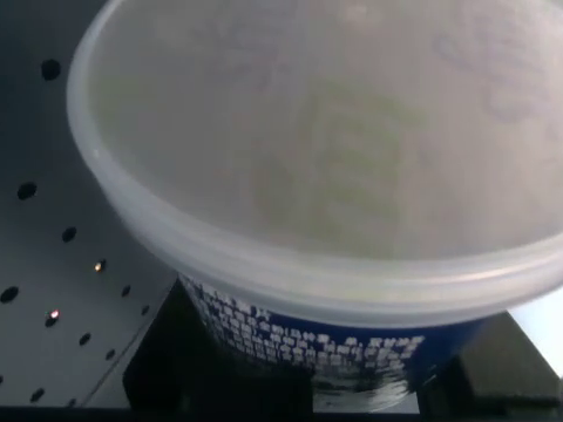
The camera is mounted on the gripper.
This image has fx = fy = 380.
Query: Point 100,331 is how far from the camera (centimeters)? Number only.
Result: 16.7
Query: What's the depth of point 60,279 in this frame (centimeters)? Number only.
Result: 13.5
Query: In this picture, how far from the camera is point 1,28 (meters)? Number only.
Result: 0.087
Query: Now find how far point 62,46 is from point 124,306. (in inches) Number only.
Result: 4.6
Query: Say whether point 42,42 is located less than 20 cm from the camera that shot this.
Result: Yep
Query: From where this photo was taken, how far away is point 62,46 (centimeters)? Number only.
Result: 10.1
